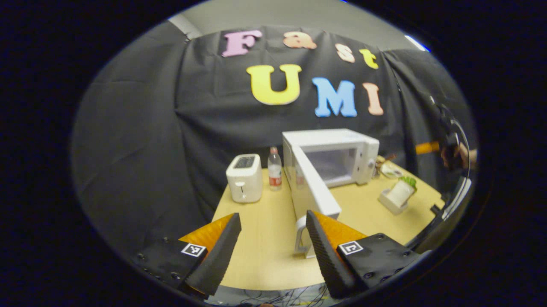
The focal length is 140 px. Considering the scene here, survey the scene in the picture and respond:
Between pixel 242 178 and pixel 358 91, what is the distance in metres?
1.06

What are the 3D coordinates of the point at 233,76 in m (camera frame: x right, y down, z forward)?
(-0.252, -0.564, 0.689)

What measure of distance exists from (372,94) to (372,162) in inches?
29.15

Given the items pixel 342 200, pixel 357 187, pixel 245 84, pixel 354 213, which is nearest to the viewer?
pixel 354 213

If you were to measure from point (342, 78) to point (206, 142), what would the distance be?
109.1 cm

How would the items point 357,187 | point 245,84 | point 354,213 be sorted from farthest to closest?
point 245,84 → point 357,187 → point 354,213

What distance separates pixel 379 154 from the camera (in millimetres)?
955

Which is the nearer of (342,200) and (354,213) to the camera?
(354,213)

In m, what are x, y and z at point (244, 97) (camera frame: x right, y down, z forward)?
(-0.173, -0.400, 0.736)

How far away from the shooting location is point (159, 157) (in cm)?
52.9

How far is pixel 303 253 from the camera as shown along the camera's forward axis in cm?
31.5

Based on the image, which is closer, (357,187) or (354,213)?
(354,213)

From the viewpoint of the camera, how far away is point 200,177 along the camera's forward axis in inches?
34.24

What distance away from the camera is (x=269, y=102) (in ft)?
2.54

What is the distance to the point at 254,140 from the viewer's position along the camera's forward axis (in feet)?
2.76

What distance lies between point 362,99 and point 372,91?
0.18 meters

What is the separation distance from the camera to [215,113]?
0.74 meters

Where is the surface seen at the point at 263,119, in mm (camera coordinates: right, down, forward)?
(-59, -254, 806)

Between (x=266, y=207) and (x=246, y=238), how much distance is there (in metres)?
0.20

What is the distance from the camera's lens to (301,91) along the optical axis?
77.5 centimetres

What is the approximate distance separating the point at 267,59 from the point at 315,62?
333mm

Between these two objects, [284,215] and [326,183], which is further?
[326,183]

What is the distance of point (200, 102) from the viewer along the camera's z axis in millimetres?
694
